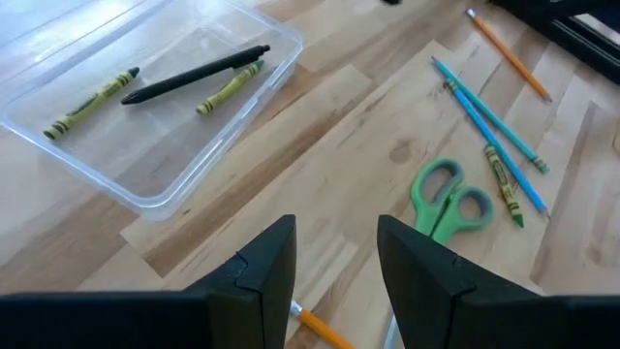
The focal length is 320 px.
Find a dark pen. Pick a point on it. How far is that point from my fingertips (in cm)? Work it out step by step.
Where the fingertips would meet: at (341, 232), depth ≈ 11.0 cm
Dark pen: at (194, 75), depth ≈ 27.9 cm
Ahead = object depth - fingertip depth = 27.9 - 11.0 = 16.9 cm
Right of the fingertips ≈ -11.6 cm
Down from the fingertips ≈ -11.0 cm
Distance = √(ahead² + right² + down²) = √(16.9² + (-11.6)² + (-11.0)²) = 23.3 cm
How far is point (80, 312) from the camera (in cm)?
3.4
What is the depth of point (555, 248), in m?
0.298
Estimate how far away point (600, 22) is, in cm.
55.8
